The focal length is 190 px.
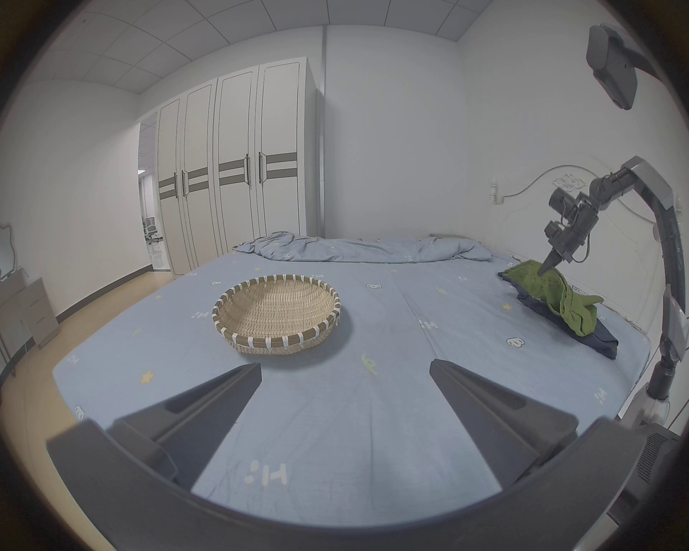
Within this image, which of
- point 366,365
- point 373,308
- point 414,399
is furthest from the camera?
point 373,308

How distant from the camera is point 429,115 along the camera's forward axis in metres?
1.420

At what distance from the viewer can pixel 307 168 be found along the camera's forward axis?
1322mm

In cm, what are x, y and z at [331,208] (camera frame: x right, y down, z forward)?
(-14.1, -67.7, 182.2)

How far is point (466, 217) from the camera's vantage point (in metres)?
1.755

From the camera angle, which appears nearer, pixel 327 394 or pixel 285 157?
pixel 327 394

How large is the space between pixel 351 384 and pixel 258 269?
682mm

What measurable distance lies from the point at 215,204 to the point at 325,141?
1169mm

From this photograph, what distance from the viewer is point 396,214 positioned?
1.828 m

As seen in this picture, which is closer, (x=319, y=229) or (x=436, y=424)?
(x=436, y=424)

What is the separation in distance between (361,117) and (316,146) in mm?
533

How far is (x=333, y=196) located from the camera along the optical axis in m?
1.775

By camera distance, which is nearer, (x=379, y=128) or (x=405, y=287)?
(x=405, y=287)

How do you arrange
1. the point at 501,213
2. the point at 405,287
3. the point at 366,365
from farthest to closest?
the point at 501,213, the point at 405,287, the point at 366,365

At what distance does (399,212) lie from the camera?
1820mm

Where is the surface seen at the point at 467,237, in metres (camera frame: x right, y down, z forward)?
(1.314, -0.406, 1.763)

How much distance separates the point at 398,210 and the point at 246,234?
1461mm

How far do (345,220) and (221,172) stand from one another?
1.223 m

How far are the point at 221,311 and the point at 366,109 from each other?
2.070 m

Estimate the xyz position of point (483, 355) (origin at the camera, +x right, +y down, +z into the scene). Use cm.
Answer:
(28.8, 16.7, 31.3)

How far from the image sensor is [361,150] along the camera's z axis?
1605 millimetres

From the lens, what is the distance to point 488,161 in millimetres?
1228

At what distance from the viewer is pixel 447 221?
6.037ft
